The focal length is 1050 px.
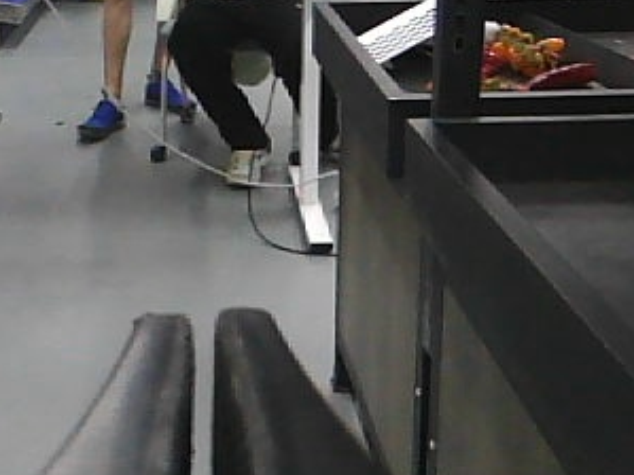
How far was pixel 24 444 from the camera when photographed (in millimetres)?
1885

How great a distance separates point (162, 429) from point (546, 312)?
2.367 feet

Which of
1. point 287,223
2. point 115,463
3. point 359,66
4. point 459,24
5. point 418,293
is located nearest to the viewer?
point 115,463

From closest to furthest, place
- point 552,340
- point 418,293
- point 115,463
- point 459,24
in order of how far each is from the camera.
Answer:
point 115,463 < point 552,340 < point 459,24 < point 418,293

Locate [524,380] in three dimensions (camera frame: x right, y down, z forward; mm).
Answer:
(159, 109, 860)

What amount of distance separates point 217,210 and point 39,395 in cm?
108.4

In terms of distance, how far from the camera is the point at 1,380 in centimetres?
209.2

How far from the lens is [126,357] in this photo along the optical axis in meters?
0.103

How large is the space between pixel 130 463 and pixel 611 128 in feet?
3.791

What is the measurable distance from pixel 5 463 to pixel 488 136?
1.112m

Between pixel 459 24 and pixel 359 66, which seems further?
pixel 359 66

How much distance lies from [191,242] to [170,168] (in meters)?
0.653

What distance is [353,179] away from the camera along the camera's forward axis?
1854mm

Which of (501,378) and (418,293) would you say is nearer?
(501,378)

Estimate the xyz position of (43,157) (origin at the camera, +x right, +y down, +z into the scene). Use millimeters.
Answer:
(-926, -265, 3469)

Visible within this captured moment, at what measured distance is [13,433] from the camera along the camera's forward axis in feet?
6.296

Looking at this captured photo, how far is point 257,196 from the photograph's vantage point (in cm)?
315.0

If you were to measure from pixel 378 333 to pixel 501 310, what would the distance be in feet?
2.581

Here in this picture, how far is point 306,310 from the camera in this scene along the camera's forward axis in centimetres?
243.7

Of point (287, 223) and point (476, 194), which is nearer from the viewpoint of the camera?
point (476, 194)

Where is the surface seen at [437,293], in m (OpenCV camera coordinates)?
(0.136, 0.063, 1.241)

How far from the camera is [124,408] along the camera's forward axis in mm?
94

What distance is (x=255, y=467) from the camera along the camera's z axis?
0.285 ft
